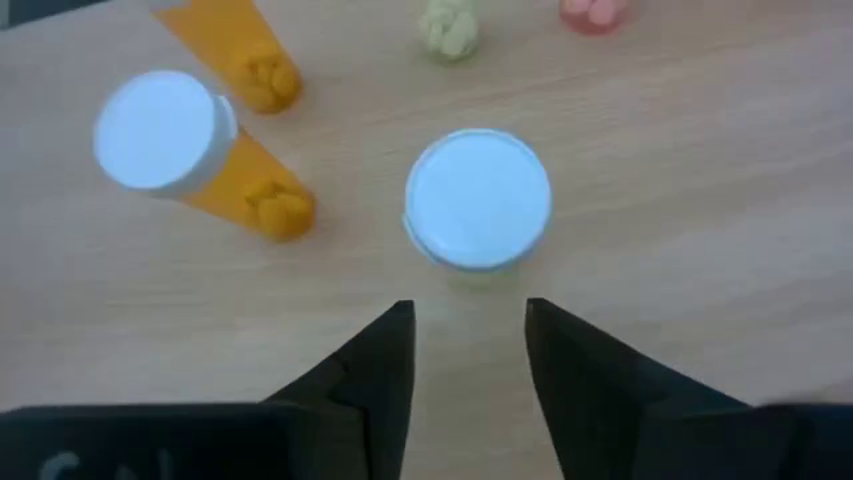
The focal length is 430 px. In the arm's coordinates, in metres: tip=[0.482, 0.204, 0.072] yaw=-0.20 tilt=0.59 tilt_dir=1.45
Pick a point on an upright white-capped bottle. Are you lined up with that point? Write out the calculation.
Upright white-capped bottle: pixel (476, 200)
Spot straight below the gripper: (467, 325)
Gap right in the picture: about 0.000 m
Gap up in the picture: about 0.018 m
Picture right, in the arm's axes = (cos(yaw), sin(yaw)) = (cos(-0.20), sin(-0.20)) = (0.980, -0.199)
Picture up, in the arm's axes = (-sin(yaw), cos(yaw)) = (0.199, 0.980)
Move = gap right * picture right + gap up * picture up = 0.000 * (0.980, -0.199) + 0.018 * (0.199, 0.980) = (0.004, 0.018) m
Goal = tip + move = (0.482, 0.204) + (0.004, 0.018) = (0.486, 0.222) m
Distance to move = sqrt(0.004^2 + 0.018^2) = 0.018 m
Lined up (within 0.02 m)? 0.018 < 0.02, so yes
